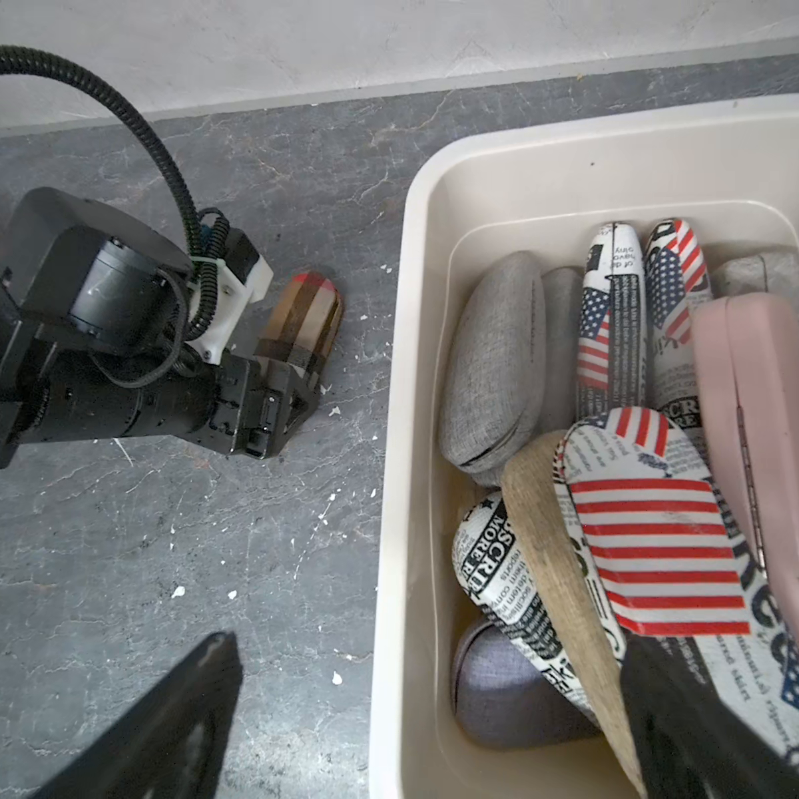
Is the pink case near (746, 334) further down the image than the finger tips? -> No.
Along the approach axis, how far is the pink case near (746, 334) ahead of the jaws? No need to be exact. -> 11 centimetres.
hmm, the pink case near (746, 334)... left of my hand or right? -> Right.
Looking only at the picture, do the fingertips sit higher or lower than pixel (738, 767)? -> Higher.
